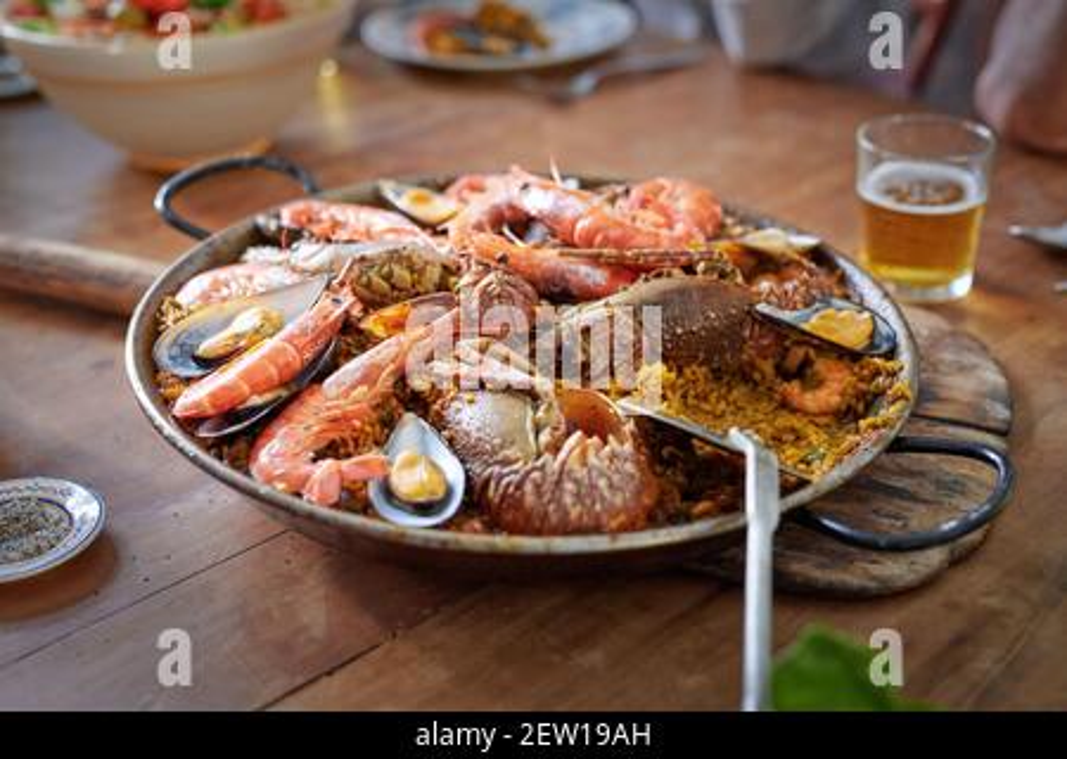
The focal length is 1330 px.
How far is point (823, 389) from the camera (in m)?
0.595
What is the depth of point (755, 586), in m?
0.460
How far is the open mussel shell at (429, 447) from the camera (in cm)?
51.1
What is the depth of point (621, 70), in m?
1.089
